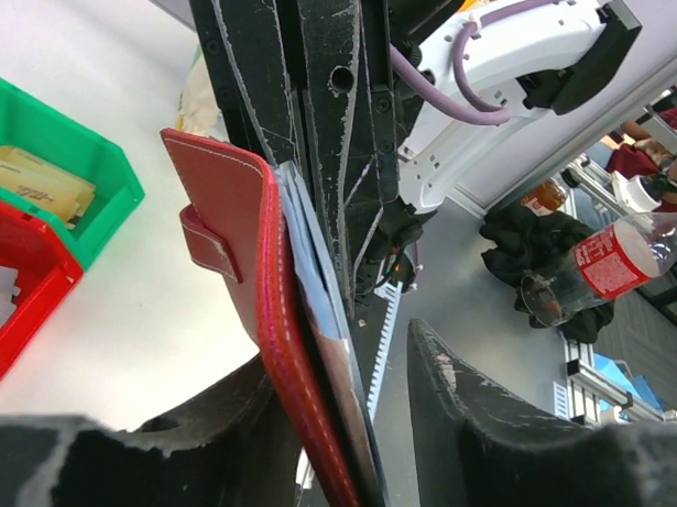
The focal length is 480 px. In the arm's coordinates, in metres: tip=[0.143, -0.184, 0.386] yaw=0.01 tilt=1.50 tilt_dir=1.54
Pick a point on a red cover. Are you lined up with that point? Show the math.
Red cover: pixel (232, 217)
Spot straight below the gripper: (142, 498)
Offset right in the picture ≈ -0.045 m (as if seen from straight overhead; perspective puts the point's pixel right of the landing spot)
Offset up in the picture ≈ 0.018 m
Picture right, in the arm's axes = (cos(yaw), sin(yaw)) = (cos(0.01), sin(0.01)) = (1.000, 0.010)
Picture up, in the arm's axes = (-sin(yaw), cos(yaw)) = (-0.010, 1.000)
Move = offset right × picture right + offset up × picture up = -0.045 × (1.000, 0.010) + 0.018 × (-0.010, 1.000) = (-0.045, 0.018) m
Goal = tip + move = (0.143, -0.184) + (-0.045, 0.018) = (0.098, -0.166) m
Distance to move = √((-0.045)² + 0.018²) = 0.048 m
Lined up (within 0.02 m)? 0.048 ≥ 0.02, so no
